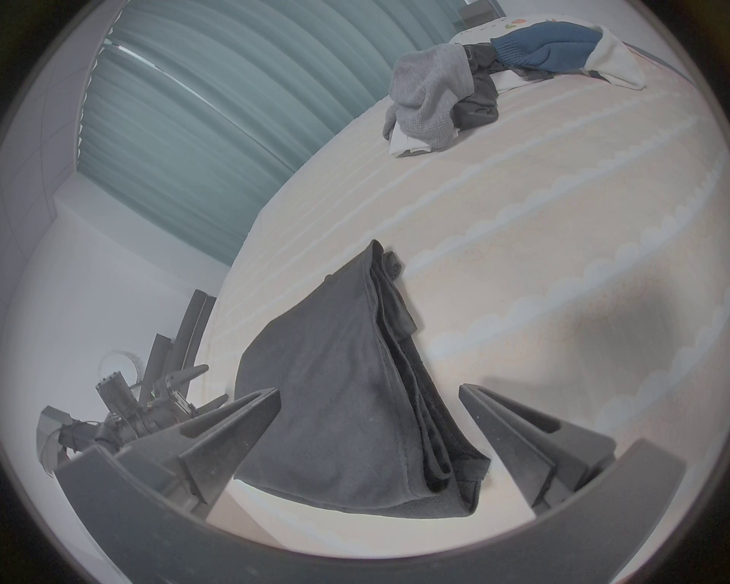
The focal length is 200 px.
Seen from the camera, the spot at pixel x=380, y=155 lies at a depth of 33.7cm.
The camera is separated from the spot at pixel x=348, y=115 by 102.4cm.
Of the spot at pixel x=271, y=224 and the spot at pixel x=464, y=322, the lower depth value goes to the spot at pixel x=464, y=322.
The spot at pixel x=522, y=273 appears at a camera distance of 10.8cm.
The z-distance from the camera to the spot at pixel x=215, y=291 is 202.0cm.
